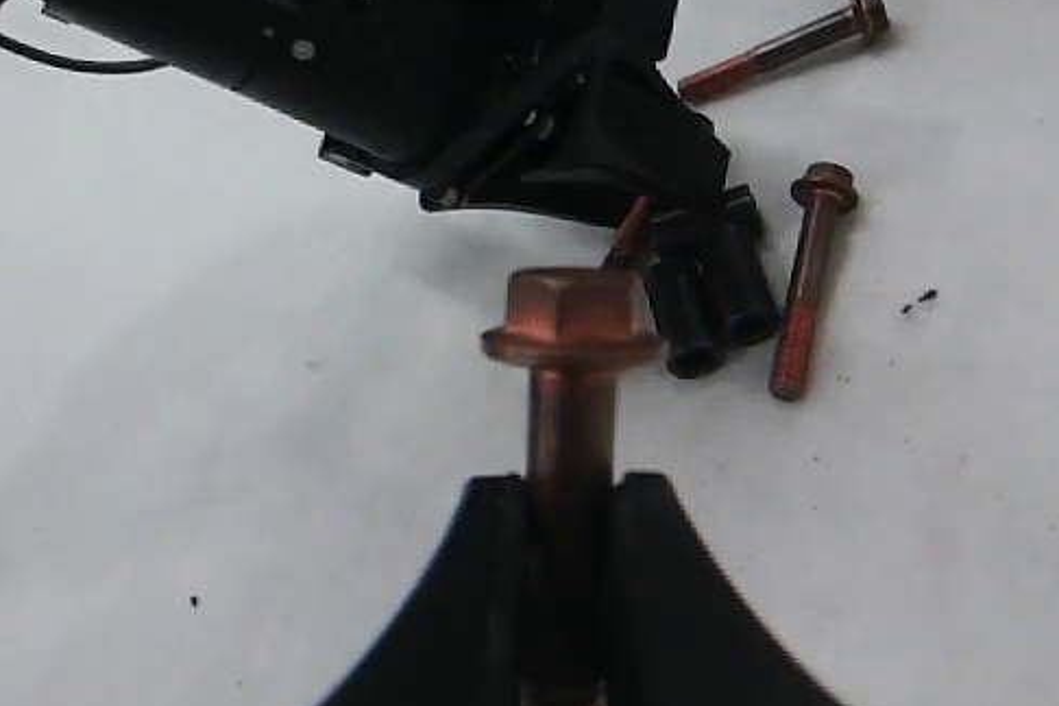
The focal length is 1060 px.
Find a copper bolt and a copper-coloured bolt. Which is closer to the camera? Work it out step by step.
Copper bolt: at (824, 192), depth: about 32.9 cm
Copper-coloured bolt: at (571, 327), depth: about 10.7 cm
Compare the depths: 10.7 < 32.9
Closer: copper-coloured bolt
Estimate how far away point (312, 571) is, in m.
0.34
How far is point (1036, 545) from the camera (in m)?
0.26
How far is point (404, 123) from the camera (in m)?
0.28
